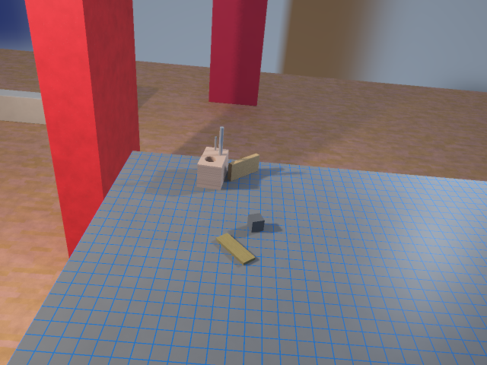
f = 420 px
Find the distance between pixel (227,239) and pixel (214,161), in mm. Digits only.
221
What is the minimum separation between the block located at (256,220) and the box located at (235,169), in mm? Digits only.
158
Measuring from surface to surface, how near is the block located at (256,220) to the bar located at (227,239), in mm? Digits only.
42
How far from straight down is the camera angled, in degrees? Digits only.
60
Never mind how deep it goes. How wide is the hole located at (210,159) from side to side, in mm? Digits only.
25
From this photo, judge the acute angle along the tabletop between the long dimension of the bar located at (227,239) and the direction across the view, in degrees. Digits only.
51
